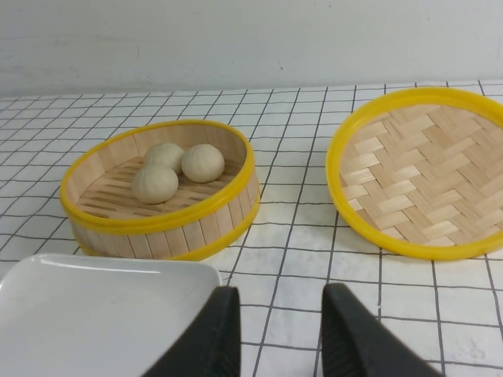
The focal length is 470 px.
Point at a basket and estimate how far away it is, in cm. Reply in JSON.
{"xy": [181, 229], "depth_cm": 46.9}
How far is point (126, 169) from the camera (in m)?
0.622
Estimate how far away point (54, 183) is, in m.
0.669
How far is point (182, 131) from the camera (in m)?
0.639
